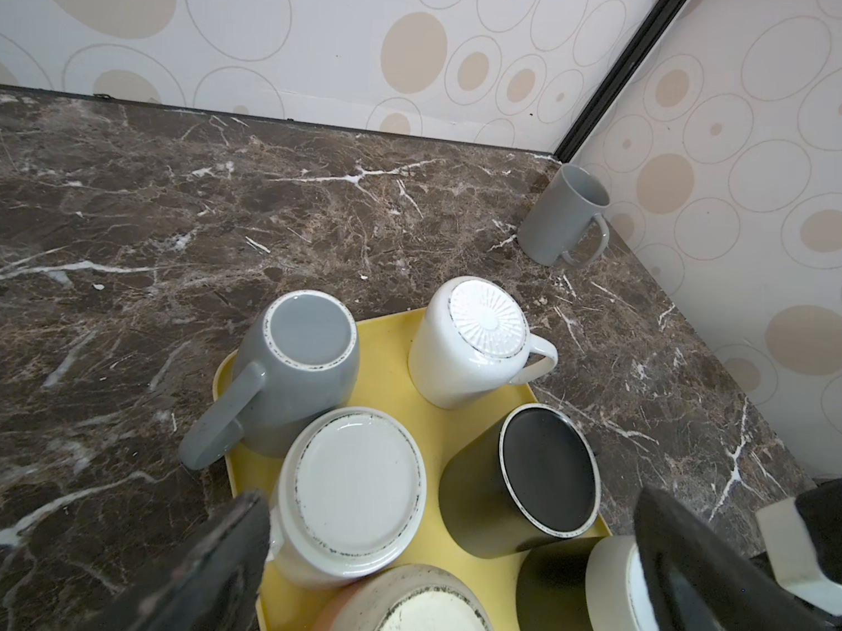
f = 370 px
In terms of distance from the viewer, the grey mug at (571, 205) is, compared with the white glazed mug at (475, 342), farther.
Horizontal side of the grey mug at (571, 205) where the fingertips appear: left
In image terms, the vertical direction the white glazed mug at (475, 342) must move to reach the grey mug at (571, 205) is up.
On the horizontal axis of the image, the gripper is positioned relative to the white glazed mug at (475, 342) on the left.
